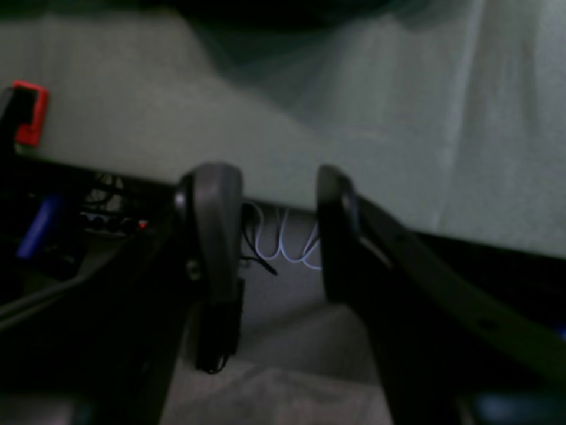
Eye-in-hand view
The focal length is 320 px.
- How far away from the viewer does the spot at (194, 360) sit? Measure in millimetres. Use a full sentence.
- The estimated depth of the spot at (194, 360) from the camera is 946 mm.
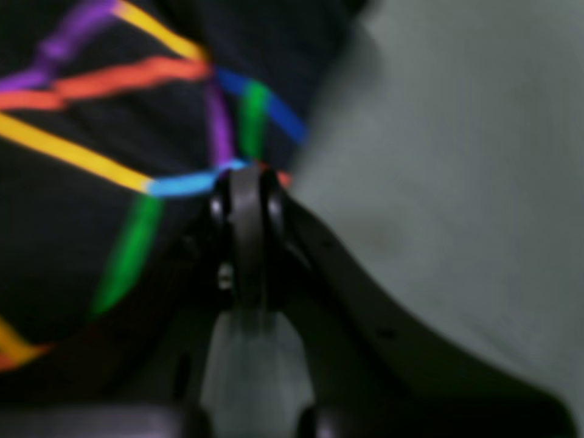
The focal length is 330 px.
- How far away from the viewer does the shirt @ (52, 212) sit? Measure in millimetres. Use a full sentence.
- The estimated depth of the shirt @ (52, 212) from the camera is 114 mm.
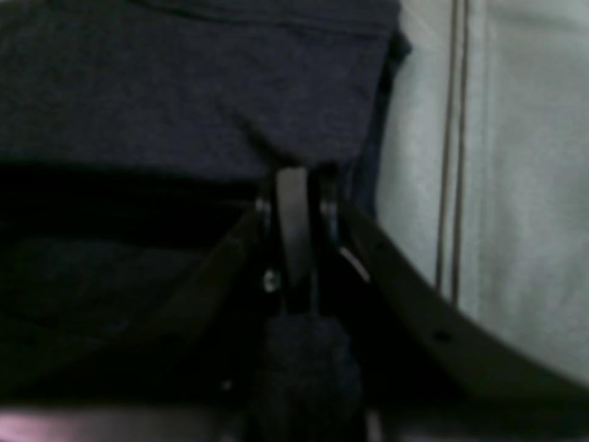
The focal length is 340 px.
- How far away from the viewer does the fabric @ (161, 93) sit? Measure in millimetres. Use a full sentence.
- The estimated depth of the fabric @ (161, 93) from the camera is 167 mm.
